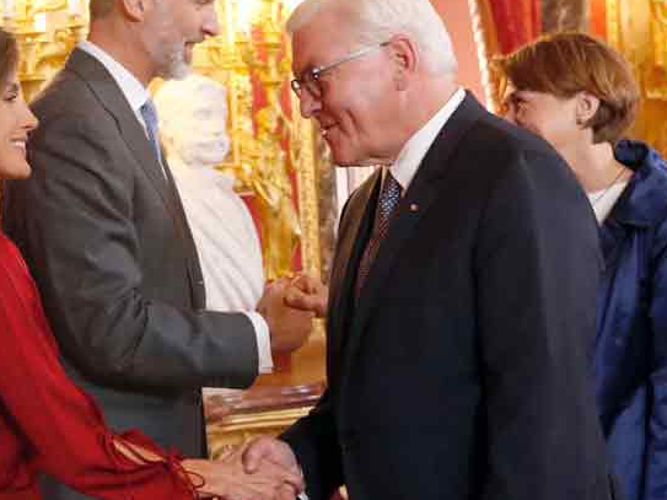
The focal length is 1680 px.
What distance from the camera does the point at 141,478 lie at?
2565mm

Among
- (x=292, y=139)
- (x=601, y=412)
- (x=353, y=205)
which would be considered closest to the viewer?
(x=353, y=205)

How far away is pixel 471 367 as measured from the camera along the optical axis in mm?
2290

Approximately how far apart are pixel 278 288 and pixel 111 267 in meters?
0.52

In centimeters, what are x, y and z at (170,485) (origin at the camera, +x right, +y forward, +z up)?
(-25, 260, -37)

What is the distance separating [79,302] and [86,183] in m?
0.20

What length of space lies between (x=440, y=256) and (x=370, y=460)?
1.03 feet

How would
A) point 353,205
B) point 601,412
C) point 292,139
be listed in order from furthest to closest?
point 292,139 > point 601,412 > point 353,205

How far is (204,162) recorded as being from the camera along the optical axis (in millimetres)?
5156

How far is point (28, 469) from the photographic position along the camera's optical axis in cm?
250

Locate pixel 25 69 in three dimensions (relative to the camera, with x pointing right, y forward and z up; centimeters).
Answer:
(-87, 473, 51)

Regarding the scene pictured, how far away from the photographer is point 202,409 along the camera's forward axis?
3092 millimetres

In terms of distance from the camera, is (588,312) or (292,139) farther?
(292,139)

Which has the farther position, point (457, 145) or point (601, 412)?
point (601, 412)

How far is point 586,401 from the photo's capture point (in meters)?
2.27

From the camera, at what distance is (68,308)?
2757mm

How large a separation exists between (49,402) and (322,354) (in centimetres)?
331

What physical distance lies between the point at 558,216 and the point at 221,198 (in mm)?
2840

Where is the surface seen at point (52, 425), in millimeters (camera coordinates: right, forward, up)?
(-404, 2394, -252)

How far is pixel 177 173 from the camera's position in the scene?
16.6 feet

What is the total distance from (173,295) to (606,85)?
43.0 inches

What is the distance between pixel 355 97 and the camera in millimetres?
2421

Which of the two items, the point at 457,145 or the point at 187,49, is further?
the point at 187,49
